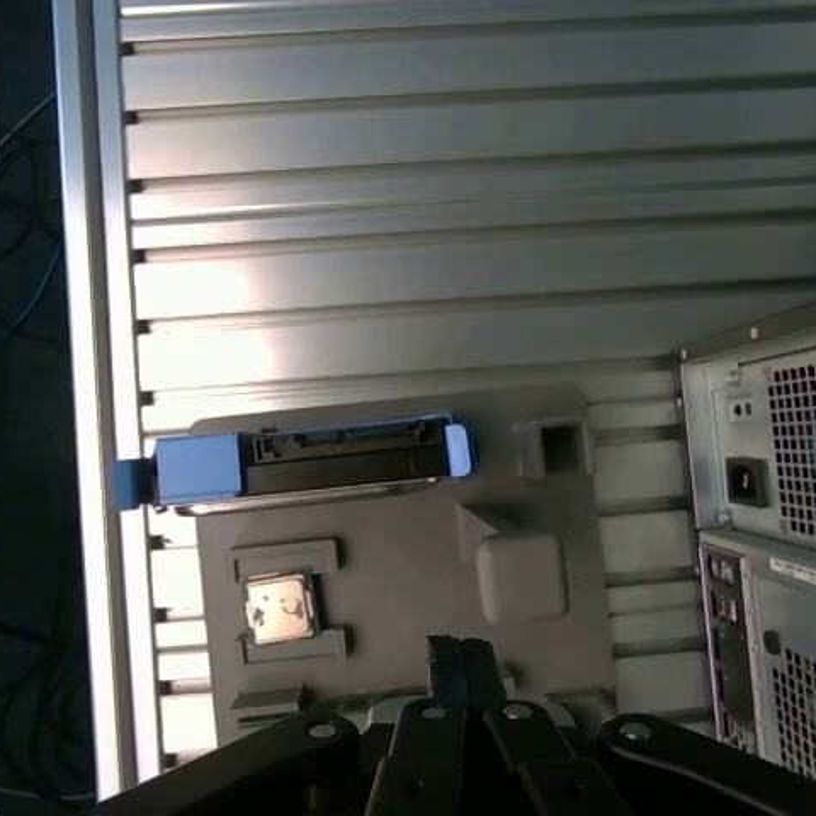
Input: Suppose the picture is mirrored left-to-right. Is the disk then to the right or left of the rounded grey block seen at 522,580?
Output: right
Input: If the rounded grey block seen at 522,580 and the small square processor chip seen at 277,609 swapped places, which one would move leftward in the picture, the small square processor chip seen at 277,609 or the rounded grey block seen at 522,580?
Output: the rounded grey block
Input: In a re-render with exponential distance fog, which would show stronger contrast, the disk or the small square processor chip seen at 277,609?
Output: the disk
